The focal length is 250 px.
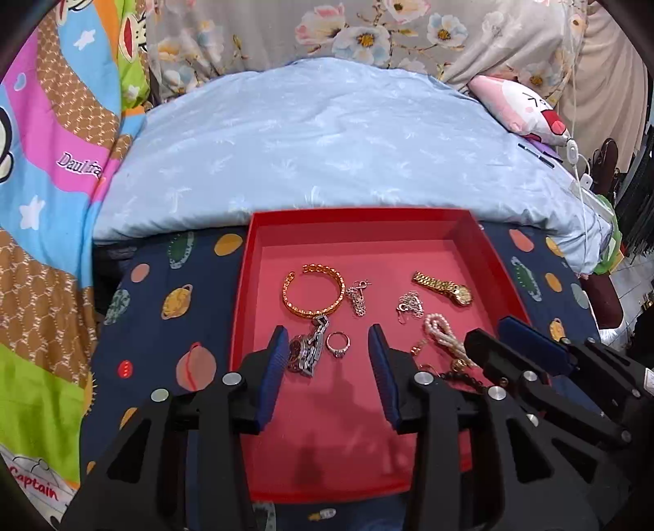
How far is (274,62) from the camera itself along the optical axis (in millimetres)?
708

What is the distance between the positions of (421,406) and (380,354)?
3.2cm

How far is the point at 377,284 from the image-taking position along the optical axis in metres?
0.246

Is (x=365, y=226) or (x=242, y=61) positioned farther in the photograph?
(x=242, y=61)

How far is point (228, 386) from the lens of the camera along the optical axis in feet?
0.234

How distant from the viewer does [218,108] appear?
0.497 m

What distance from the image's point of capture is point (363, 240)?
0.908 feet

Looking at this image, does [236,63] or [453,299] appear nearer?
[453,299]

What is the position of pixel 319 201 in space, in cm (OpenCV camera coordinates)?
(-0.9, -6.9, 26.8)

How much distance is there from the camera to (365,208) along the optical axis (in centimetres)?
24.5

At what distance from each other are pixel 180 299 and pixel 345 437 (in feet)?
0.674

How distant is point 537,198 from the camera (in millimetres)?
329

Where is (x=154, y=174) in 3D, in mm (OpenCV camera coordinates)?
(-271, -144, 307)

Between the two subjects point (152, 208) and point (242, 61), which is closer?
point (152, 208)

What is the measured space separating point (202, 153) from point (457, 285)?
1.326ft

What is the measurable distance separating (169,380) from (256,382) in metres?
0.167

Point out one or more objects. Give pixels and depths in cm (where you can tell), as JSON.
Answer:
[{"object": "red tray", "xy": [262, 245], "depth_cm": 26.6}, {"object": "pink plush", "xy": [519, 106]}, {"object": "silver watch", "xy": [307, 345], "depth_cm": 19.2}, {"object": "ring", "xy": [338, 344]}, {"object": "navy planet-print cloth", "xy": [164, 311], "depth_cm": 22.0}, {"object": "gold watch", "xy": [444, 288], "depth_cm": 23.3}]

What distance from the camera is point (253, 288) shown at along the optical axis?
224 mm
